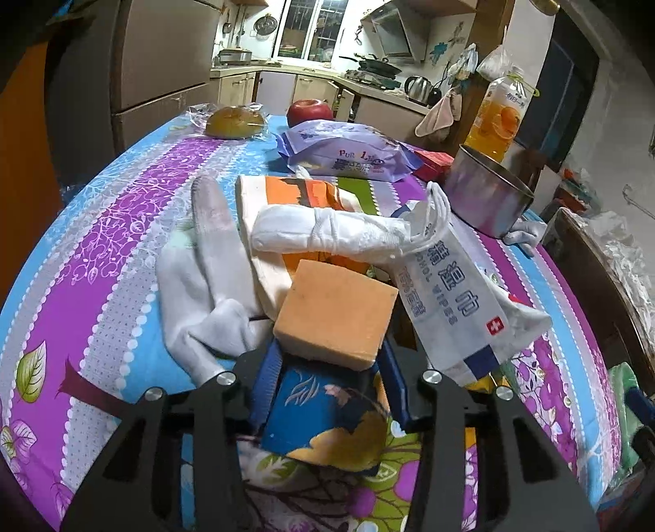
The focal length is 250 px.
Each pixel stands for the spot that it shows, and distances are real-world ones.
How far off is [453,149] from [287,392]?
1.49 meters

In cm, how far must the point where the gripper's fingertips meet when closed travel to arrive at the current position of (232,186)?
19.5

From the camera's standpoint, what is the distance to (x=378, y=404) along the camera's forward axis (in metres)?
0.10

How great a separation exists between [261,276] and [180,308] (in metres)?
0.05

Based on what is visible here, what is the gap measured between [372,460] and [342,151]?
0.29 meters

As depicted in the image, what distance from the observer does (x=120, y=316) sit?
120 millimetres

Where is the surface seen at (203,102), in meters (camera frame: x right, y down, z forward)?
(-0.507, -0.670, 0.741)

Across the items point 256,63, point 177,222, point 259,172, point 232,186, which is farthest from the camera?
point 256,63

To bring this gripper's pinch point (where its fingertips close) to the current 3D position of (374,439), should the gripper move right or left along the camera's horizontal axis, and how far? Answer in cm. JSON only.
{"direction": "right", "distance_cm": 2.0}

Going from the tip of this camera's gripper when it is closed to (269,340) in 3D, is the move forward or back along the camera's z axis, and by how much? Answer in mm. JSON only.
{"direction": "back", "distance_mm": 31}

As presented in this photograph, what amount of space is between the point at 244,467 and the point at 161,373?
6.8cm

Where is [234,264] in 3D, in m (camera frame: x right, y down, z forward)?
(-0.049, -0.003, 0.123)

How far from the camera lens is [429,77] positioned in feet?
4.49

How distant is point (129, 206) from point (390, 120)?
1477 mm

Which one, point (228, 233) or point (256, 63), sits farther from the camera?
point (256, 63)

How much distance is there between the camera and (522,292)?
24.2 cm

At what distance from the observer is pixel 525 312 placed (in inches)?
3.62

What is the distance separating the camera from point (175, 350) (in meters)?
0.11

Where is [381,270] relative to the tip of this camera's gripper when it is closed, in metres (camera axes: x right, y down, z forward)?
(0.029, -0.035, 0.009)

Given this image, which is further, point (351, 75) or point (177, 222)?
point (351, 75)

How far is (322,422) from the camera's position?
95mm

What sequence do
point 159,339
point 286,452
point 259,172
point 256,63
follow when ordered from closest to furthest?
1. point 286,452
2. point 159,339
3. point 259,172
4. point 256,63

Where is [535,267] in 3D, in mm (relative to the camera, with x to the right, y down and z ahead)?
(327, -4, 300)

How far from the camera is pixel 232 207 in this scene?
215 mm

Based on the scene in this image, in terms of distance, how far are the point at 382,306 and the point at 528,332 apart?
7.9 cm

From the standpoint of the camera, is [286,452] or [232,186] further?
[232,186]

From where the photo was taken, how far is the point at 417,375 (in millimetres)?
77
